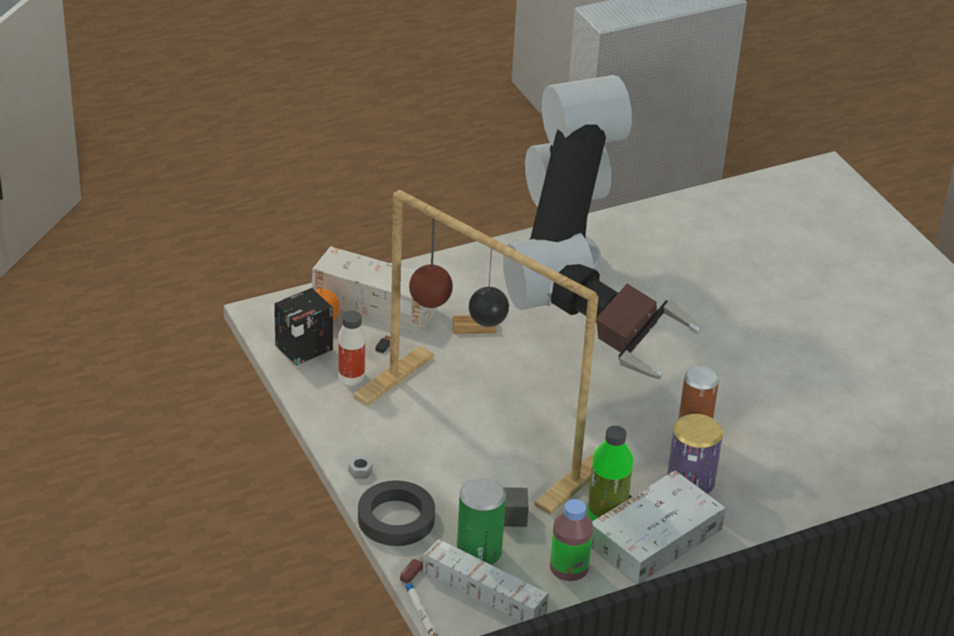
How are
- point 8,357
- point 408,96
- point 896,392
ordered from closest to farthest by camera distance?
point 896,392 < point 8,357 < point 408,96

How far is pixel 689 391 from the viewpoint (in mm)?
3125

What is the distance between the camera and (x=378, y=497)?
3.060 m

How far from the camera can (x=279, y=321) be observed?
10.841 ft

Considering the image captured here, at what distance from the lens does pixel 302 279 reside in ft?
15.900

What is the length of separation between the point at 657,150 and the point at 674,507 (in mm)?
2104

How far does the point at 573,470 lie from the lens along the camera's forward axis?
3103 millimetres

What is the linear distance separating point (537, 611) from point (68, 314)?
212.7 centimetres

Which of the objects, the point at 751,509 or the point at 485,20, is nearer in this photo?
the point at 751,509

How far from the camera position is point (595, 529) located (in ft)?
9.822

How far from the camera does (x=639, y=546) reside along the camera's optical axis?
9.726 feet

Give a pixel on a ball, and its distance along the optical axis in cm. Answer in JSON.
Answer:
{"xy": [431, 286], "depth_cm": 309.2}

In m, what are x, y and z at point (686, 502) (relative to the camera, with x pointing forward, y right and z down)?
(3.040, 0.309, 0.272)

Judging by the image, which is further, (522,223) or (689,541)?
(522,223)

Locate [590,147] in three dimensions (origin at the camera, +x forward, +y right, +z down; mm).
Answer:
(3235, 178, -268)

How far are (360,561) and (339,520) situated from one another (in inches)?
4.89

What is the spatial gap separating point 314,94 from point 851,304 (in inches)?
90.96

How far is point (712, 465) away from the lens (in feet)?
10.103
